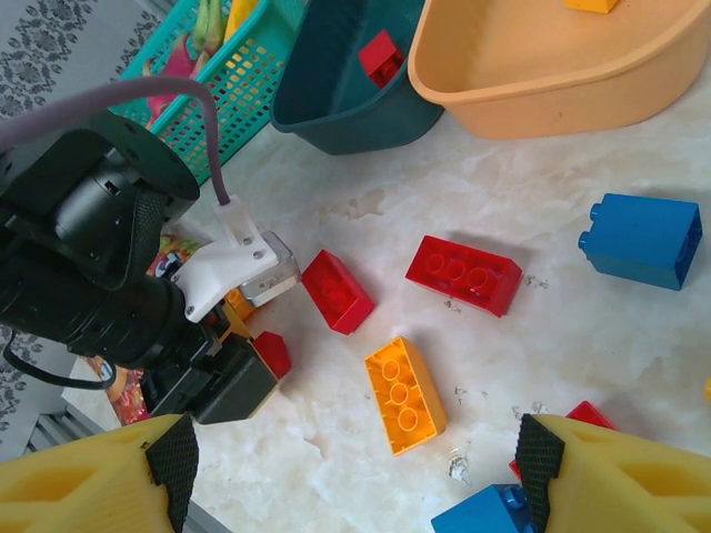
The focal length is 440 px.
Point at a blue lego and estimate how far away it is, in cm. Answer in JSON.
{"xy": [642, 239], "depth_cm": 19.5}
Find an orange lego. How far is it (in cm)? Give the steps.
Location: (411, 408)
Edges: (384, 346), (422, 441)
Apparent size = √((422 − 384)² + (441 − 346)²) = 102 px
Real size ≈ 6.2 cm
Depth = focal length × real size ÷ apparent size = 440 × 6.2 ÷ 102 = 26.7 cm
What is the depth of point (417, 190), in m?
0.34
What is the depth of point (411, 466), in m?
0.26
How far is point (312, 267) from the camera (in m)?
0.35
